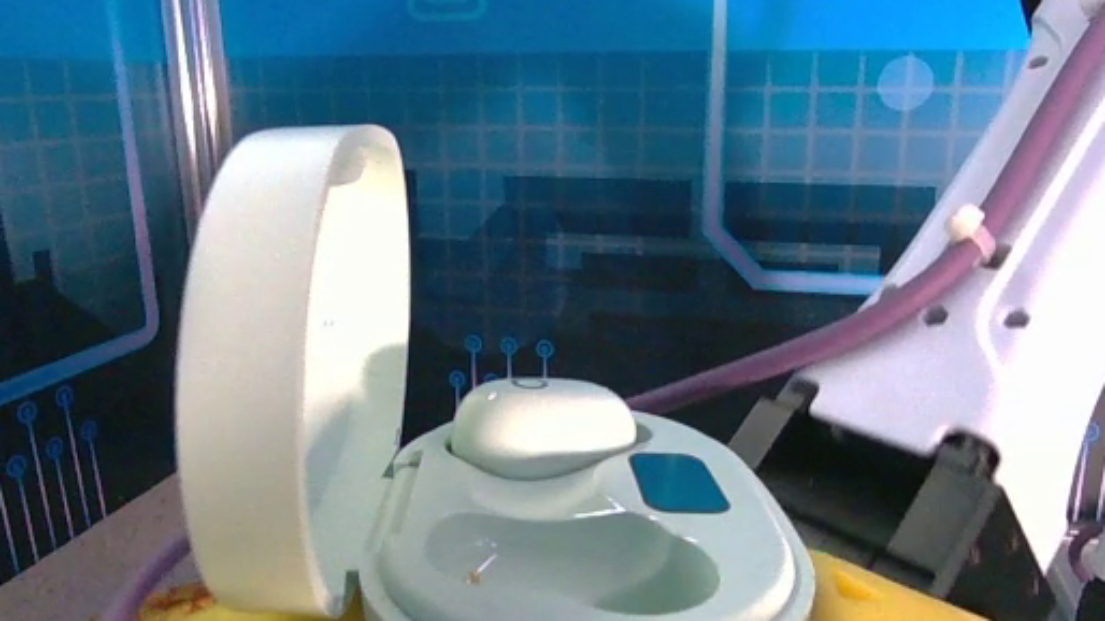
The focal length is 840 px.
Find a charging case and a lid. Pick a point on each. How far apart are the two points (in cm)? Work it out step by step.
Charging case: pixel (585, 609), depth: about 6.0 cm
Lid: pixel (299, 273), depth: about 5.3 cm
Gap in the image plane: about 3.0 cm
Depth gap = 6.0 - 5.3 = 0.7 cm
Total distance = sqrt(gap in the image plane^2 + depth gap^2) = sqrt(3.0^2 + 0.7^2) = 3.1 cm
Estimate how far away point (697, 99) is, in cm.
72.1
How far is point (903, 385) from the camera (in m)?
0.20
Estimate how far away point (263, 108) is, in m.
0.82
